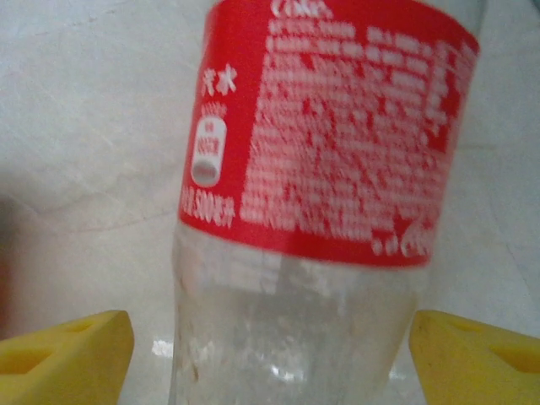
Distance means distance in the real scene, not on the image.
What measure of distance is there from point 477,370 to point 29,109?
0.162 m

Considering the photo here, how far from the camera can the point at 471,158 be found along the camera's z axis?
0.343 ft

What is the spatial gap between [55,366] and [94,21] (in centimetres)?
11.3

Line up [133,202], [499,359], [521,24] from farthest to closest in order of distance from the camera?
[133,202] → [521,24] → [499,359]

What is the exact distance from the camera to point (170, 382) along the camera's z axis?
0.437 feet

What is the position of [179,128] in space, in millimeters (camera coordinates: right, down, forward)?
(-31, -27, 118)

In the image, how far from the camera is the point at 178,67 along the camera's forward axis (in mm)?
116

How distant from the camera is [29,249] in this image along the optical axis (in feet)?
0.443

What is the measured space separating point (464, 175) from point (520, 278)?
0.038m

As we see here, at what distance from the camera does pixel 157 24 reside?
115 millimetres

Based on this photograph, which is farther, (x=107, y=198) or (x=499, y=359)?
(x=107, y=198)

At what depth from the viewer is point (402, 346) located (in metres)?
0.115

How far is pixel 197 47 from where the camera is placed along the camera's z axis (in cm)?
11.4

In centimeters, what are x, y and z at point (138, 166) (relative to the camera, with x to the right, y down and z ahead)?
(-4.7, -1.4, 12.3)

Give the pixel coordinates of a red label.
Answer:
[329,126]

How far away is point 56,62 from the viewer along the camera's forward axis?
0.122m

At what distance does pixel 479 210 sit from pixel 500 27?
56 mm

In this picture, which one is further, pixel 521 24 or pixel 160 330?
pixel 160 330
